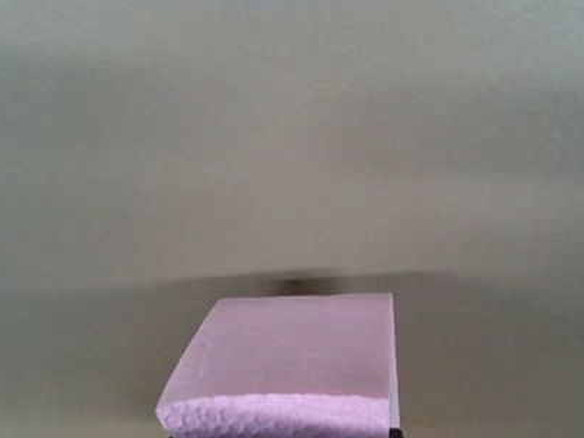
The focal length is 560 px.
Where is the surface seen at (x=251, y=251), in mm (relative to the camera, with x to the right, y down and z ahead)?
(-15, 13, 217)

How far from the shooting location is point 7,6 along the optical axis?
194 mm

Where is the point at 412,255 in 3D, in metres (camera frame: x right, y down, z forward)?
(0.047, 0.014, 0.216)

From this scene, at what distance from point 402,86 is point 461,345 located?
107mm

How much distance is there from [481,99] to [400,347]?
102 mm

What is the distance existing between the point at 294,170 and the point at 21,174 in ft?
0.327

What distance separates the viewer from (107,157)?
0.208 meters

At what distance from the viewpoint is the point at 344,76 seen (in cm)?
19.7

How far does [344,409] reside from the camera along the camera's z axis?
12.8 cm

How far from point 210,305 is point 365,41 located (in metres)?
0.114

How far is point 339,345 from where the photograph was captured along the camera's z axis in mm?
153

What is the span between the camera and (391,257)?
21.6 centimetres

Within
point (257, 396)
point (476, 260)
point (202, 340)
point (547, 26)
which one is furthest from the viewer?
point (476, 260)

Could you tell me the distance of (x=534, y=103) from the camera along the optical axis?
19.8cm

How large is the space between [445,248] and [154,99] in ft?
0.394

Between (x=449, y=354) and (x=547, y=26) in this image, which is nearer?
(x=547, y=26)

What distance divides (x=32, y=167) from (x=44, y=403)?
0.102 meters

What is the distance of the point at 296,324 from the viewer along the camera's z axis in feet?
0.553

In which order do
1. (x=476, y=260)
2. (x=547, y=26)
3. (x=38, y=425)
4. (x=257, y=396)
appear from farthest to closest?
1. (x=38, y=425)
2. (x=476, y=260)
3. (x=547, y=26)
4. (x=257, y=396)

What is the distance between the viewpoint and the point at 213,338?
0.536 feet

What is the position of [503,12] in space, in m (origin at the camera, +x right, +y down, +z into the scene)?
(0.071, -0.069, 0.189)

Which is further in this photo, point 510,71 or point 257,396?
point 510,71

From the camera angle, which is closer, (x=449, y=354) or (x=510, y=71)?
(x=510, y=71)
